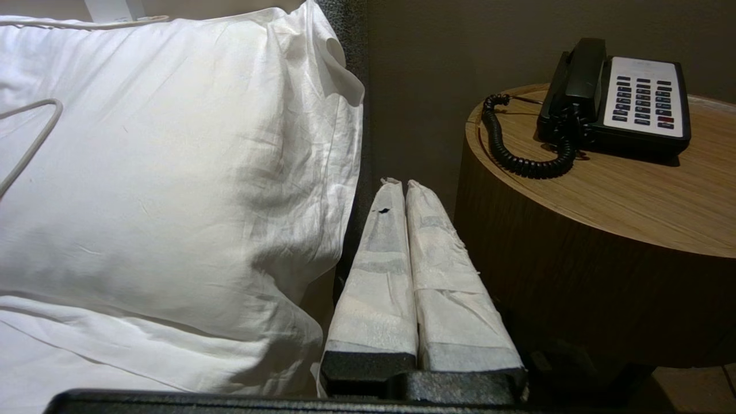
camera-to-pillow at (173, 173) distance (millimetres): 299
